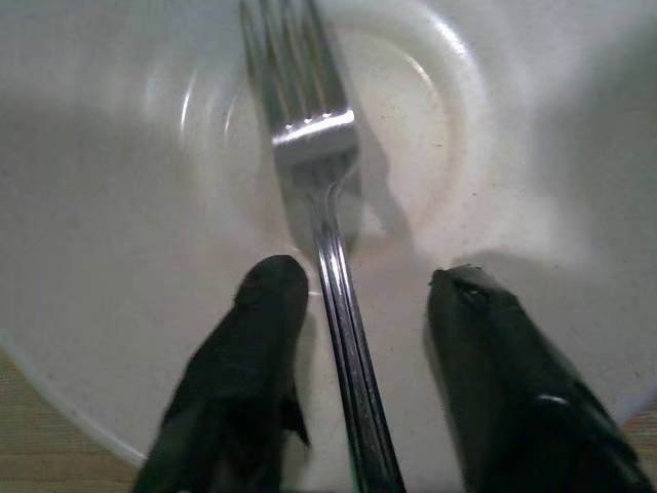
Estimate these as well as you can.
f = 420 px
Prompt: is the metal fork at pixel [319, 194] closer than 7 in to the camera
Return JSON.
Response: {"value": true}

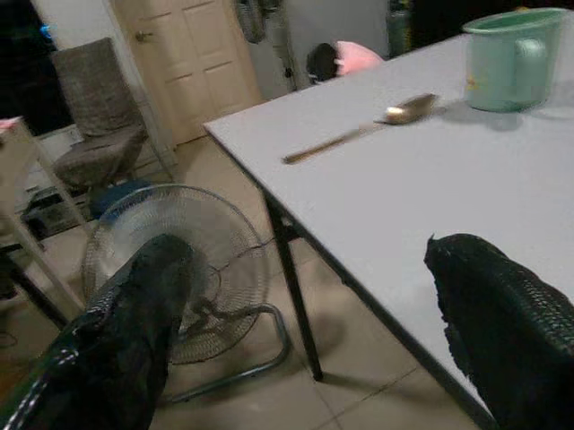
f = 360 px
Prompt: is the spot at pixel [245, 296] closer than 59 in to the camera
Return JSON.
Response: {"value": true}

